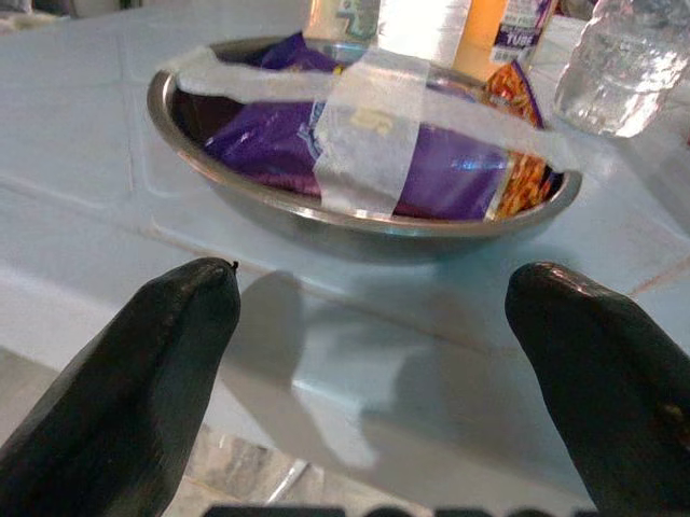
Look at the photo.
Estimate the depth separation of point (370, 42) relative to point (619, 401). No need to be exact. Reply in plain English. It's 238 mm farther away.
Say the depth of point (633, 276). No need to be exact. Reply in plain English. 162 mm or so.
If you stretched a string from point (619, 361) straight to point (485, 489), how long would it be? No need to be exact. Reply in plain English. It's about 55 mm.
